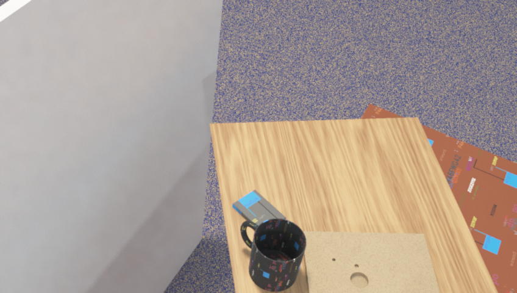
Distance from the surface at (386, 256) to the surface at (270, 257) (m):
0.190 m
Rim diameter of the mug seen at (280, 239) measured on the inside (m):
0.078 m
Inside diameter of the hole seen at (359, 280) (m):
0.030 m
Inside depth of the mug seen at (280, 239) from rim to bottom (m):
0.080 m
